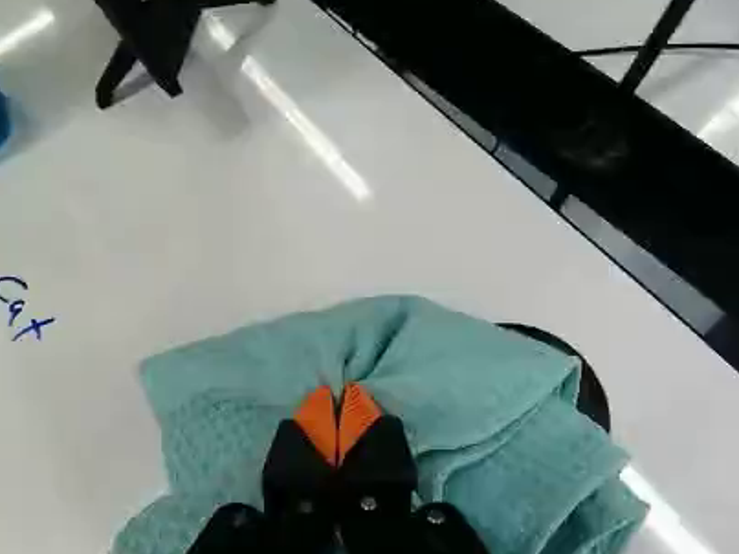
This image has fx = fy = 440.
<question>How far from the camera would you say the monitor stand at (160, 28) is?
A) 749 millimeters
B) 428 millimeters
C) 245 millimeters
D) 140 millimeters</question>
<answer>C</answer>
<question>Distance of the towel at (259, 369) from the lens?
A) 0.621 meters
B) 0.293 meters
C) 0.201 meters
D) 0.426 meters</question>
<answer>C</answer>
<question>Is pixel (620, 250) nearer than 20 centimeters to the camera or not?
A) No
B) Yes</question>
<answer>A</answer>
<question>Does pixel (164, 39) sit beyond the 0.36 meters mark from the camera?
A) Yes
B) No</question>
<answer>B</answer>
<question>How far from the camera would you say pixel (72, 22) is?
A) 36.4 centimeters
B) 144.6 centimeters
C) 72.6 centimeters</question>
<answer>A</answer>
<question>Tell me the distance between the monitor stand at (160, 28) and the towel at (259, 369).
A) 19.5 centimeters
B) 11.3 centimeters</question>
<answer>A</answer>
